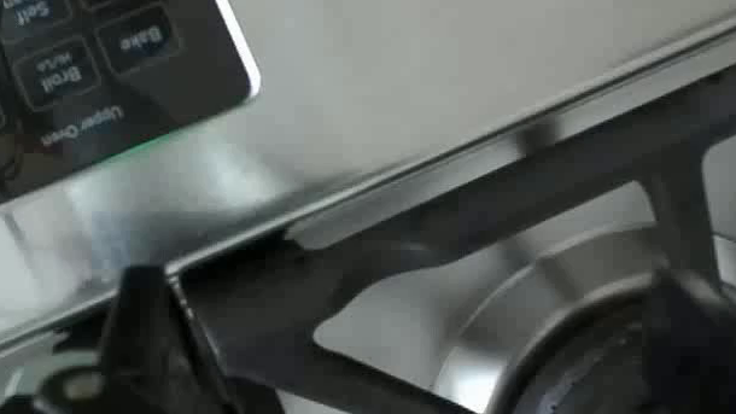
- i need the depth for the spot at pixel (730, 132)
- Close to 255 millimetres.
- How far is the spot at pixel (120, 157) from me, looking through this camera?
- The depth is 221 millimetres.
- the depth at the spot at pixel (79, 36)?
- Maybe 219 millimetres.
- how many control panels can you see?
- There is one control panel, partly in view.
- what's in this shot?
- A close, tilted view of a stainless steel gas range, with a black grate over a burner and part of a dark oven control panel at the upper left.
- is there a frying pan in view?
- No, no frying pan.
